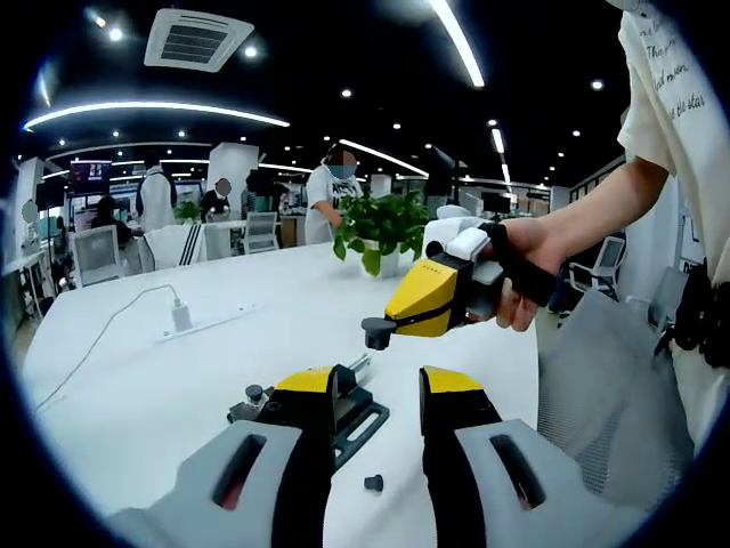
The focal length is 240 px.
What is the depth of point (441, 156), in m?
1.883
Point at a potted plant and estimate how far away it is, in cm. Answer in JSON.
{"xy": [381, 227], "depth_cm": 74.4}
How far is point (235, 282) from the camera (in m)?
0.682
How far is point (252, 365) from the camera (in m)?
0.317
